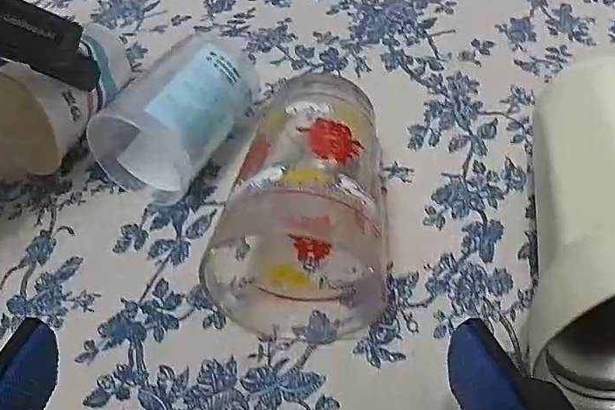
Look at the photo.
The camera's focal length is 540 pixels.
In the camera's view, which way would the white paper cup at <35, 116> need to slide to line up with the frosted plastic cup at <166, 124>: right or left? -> right
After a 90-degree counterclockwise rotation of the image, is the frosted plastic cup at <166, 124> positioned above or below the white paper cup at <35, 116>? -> above
